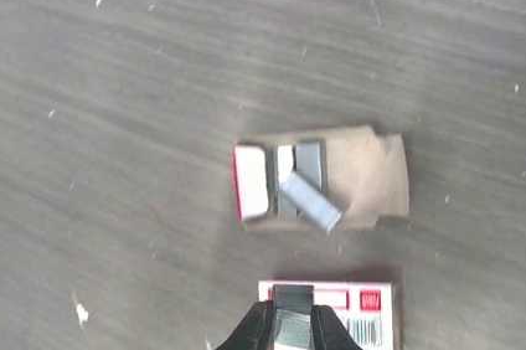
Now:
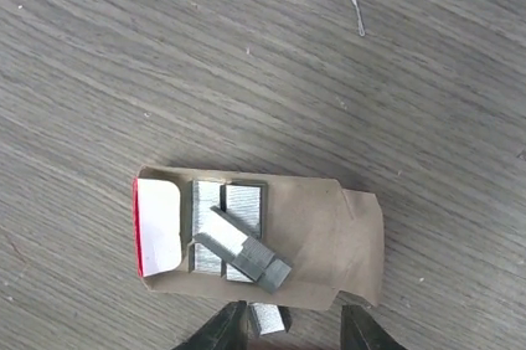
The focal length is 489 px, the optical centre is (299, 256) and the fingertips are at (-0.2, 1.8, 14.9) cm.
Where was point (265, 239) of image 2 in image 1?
[326, 185]
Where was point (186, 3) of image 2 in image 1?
[261, 26]
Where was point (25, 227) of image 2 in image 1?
[163, 200]
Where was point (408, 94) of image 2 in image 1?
[419, 60]
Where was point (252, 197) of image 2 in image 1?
[314, 155]
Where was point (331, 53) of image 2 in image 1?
[361, 42]
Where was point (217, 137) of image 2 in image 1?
[288, 113]
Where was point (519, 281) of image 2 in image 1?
[525, 190]
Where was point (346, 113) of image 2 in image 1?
[376, 81]
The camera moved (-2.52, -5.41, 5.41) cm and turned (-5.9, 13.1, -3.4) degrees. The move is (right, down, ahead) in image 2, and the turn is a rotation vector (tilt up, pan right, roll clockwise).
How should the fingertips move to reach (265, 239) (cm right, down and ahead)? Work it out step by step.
Same point in image 1: (326, 185)
Lens distortion: small
Without the rotation = (326, 185) rotated by (5.9, -13.1, 3.4) degrees = (219, 130)
Shift in y = 130 - 239 = -109 px
Pixels from centre = 130 - 256 = -126 px
Depth = (focal length · move down - pixels from centre · move ahead) / shift = (489 · (-5.41) - (-126) · 5.41) / (-109) = (-2645.49 - (-681.66)) / (-109) = -1963.83 / (-109) = 18.0 cm
Right of the camera = (x - centre x) · depth / focal length = (265 - 299) · 18.0 / 489 = -1.3 cm
Down from the camera = (y - centre y) · depth / focal length = (239 - 256) · 18.0 / 489 = -0.6 cm
Offset = (right, down, depth) - fingertips = (-1.3, -0.6, 18.0) - (-0.2, 1.8, 14.9) = (-1.1, -2.4, 3.1) cm
Would closing now pinch that exact spot? no
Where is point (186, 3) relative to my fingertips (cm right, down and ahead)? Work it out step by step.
Same point in image 1: (261, 26)
Lens distortion: small
Without the rotation = (261, 26) rotated by (5.9, -13.1, 3.4) degrees = (156, -57)
Shift in y = -57 - 3 = -60 px
Pixels from centre = -57 - 256 = -313 px
Depth = (focal length · move down - pixels from centre · move ahead) / shift = (489 · (-5.41) - (-313) · 5.41) / (-60) = (-2645.49 - (-1693.33)) / (-60) = -952.16 / (-60) = 15.9 cm
Right of the camera = (x - centre x) · depth / focal length = (186 - 299) · 15.9 / 489 = -3.7 cm
Down from the camera = (y - centre y) · depth / focal length = (3 - 256) · 15.9 / 489 = -8.2 cm
Offset = (right, down, depth) - fingertips = (-3.7, -8.2, 15.9) - (-0.2, 1.8, 14.9) = (-3.5, -10.0, 1.0) cm
Would closing now pinch that exact spot? no
